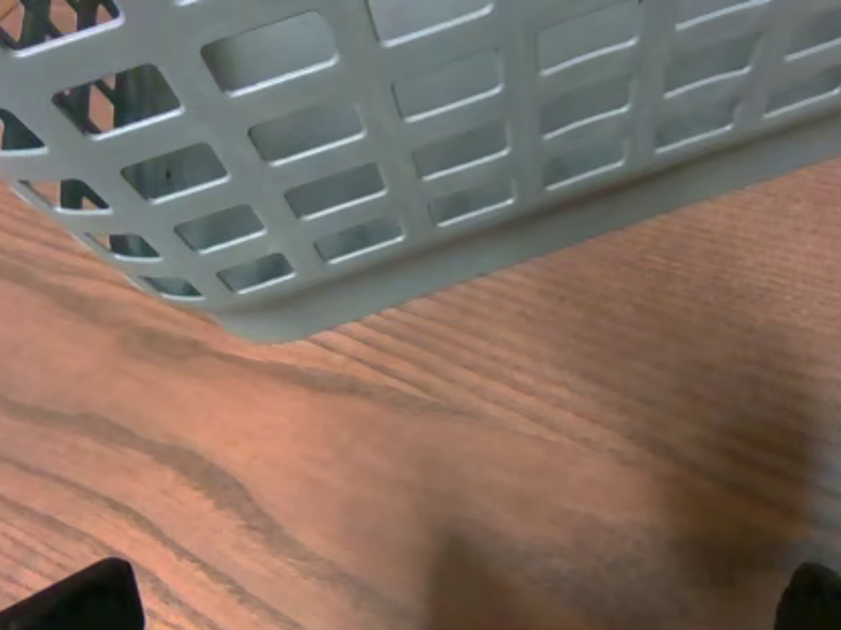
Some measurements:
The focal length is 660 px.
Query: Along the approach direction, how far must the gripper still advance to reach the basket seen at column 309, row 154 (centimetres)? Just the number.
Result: 9.8
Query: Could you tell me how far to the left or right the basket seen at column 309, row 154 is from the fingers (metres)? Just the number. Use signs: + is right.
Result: -0.035
